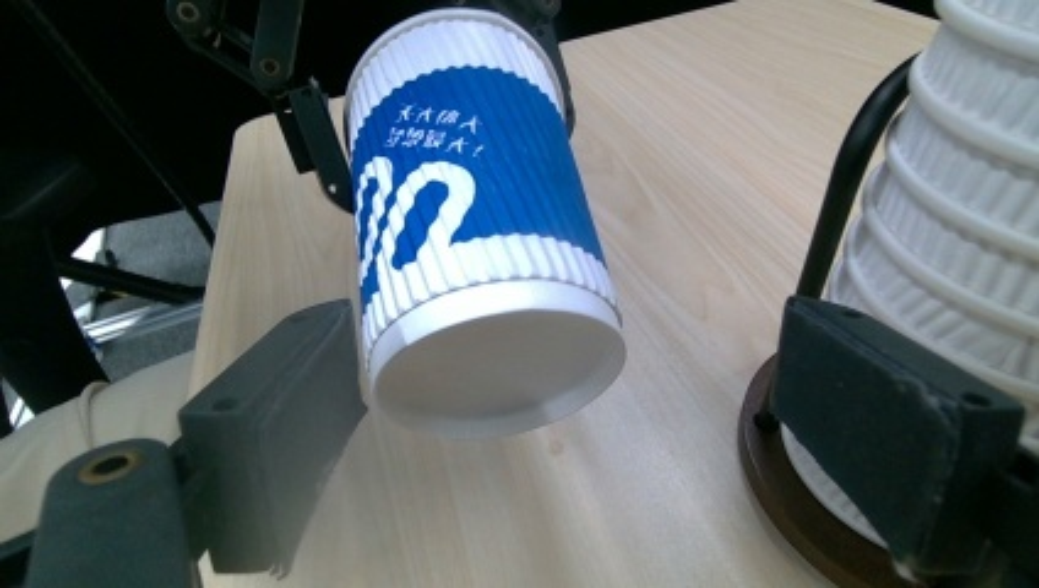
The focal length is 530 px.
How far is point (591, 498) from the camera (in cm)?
18.9
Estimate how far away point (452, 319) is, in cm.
9.7
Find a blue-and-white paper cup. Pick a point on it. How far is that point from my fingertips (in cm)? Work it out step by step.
Where the fingertips would meet: pixel (560, 324), depth ≈ 11.2 cm
Blue-and-white paper cup: pixel (491, 344), depth ≈ 10.3 cm
Ahead = object depth − fingertip depth = 10.3 − 11.2 = -0.9 cm
Right of the fingertips ≈ -1.4 cm
Down from the fingertips ≈ 0.3 cm
Total distance = √(ahead² + right² + down²) = √((-0.9)² + (-1.4)² + 0.3²) = 1.7 cm
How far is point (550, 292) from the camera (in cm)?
10.0
